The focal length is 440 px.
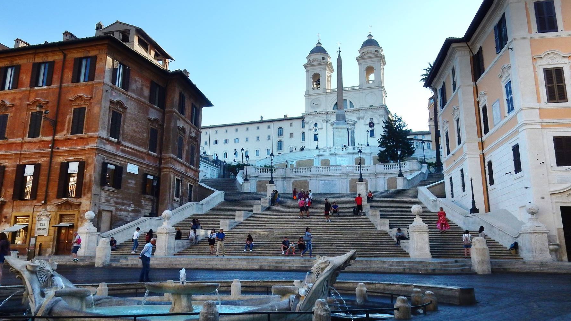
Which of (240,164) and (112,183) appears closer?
(112,183)

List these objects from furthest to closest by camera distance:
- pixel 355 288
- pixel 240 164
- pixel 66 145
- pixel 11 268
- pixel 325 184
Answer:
pixel 240 164 → pixel 325 184 → pixel 66 145 → pixel 355 288 → pixel 11 268

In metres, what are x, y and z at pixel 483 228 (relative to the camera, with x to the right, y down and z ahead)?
(9.45, 3.23, 20.99)

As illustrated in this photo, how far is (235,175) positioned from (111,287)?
5486cm

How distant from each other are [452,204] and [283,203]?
1236 centimetres

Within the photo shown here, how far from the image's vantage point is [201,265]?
1918cm

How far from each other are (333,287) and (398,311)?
1.60 meters

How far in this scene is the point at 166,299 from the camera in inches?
404

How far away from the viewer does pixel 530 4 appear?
2178 cm

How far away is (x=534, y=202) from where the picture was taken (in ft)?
64.4

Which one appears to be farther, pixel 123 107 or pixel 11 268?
pixel 123 107

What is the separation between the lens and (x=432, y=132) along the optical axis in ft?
245

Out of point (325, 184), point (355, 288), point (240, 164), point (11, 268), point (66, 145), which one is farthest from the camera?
point (240, 164)

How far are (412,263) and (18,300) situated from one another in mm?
13041

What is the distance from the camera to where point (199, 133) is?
40008 mm

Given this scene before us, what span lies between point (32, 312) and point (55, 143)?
76.8 ft

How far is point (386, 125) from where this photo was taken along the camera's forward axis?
6491 centimetres

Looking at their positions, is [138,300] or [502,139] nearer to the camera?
[138,300]

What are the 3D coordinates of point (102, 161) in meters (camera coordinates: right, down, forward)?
(-11.59, 0.05, 27.60)

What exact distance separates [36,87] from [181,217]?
43.8 ft

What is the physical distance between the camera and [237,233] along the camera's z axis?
83.7 feet

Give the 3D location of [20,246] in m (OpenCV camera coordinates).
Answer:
(-16.28, 5.25, 26.69)

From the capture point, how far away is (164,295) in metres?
10.9
